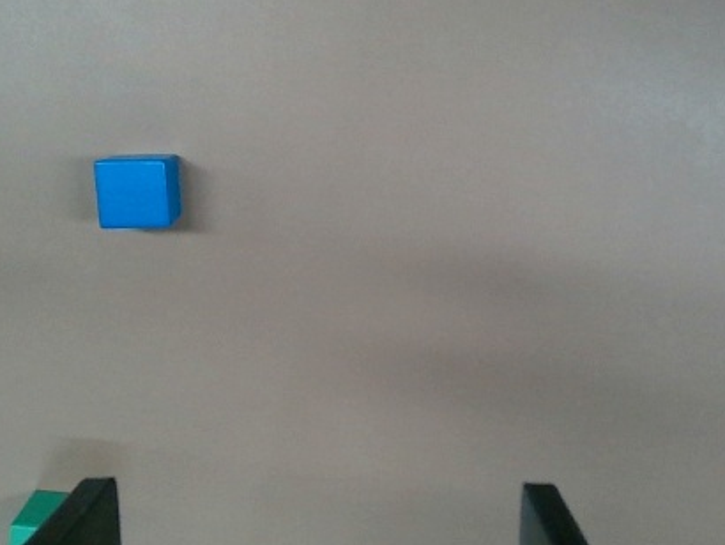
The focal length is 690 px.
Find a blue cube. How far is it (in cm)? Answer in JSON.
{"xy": [137, 190], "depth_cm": 48.4}
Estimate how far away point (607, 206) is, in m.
0.57
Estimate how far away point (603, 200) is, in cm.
56.7
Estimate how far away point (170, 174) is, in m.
0.50
